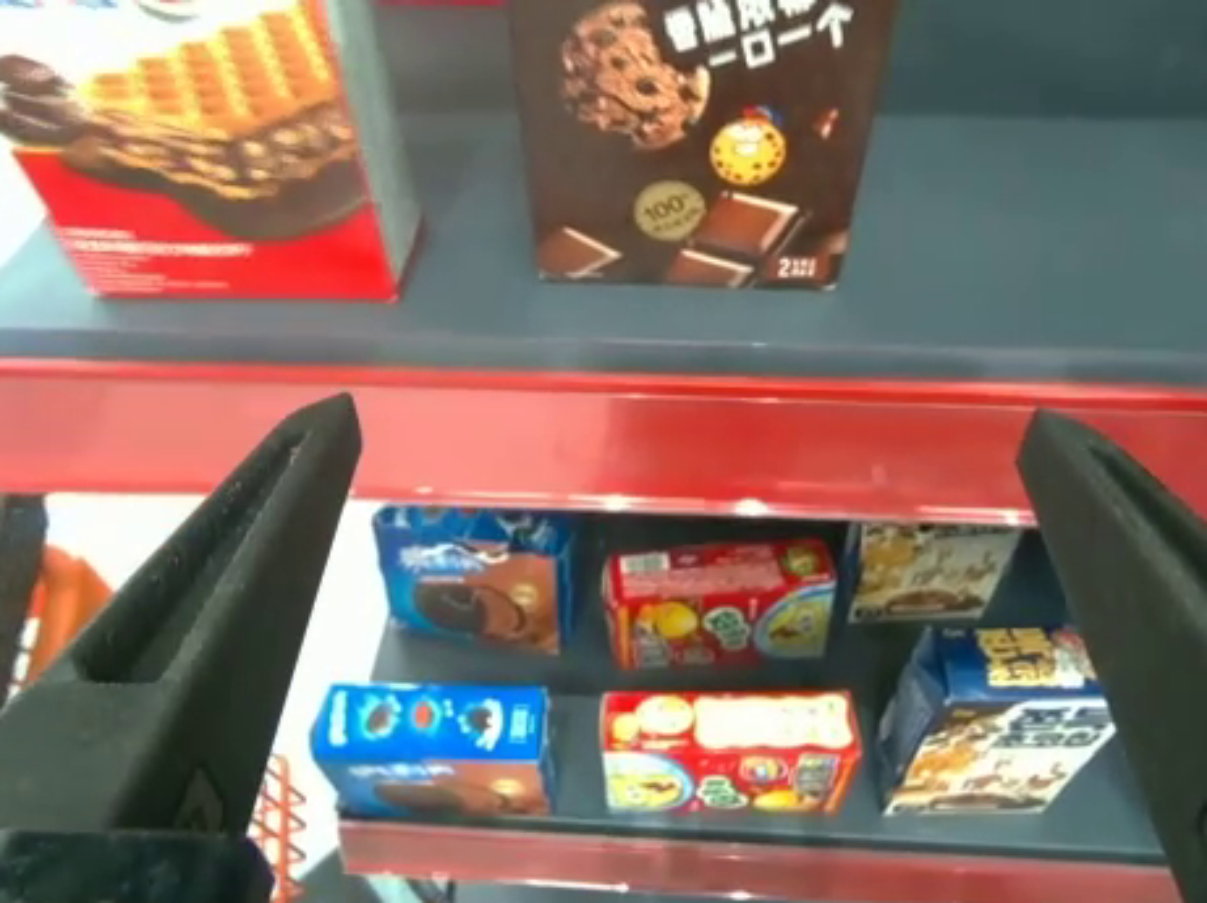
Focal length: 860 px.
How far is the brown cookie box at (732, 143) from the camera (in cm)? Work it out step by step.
True size ≈ 8.8 cm
Edges: (524, 143), (867, 143)
Apparent size = 867 - 524 = 343 px
Distance from the camera = focal length · true size / apparent size = 860 · 8.8 / 343 = 22.1 cm
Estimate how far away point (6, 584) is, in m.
0.295
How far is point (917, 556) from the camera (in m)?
0.583
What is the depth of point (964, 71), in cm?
33.8
